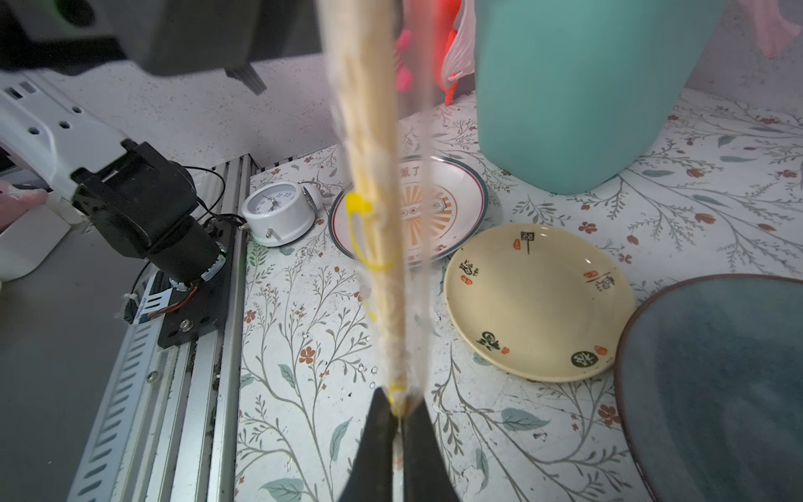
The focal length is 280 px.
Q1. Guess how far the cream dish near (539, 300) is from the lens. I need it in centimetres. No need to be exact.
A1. about 26 centimetres

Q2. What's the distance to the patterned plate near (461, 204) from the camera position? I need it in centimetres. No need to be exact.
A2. about 35 centimetres

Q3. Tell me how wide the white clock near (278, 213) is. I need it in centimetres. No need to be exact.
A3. about 10 centimetres

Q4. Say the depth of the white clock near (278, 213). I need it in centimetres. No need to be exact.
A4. about 35 centimetres

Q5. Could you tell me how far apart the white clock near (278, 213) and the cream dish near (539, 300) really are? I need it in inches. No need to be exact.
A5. about 12 inches

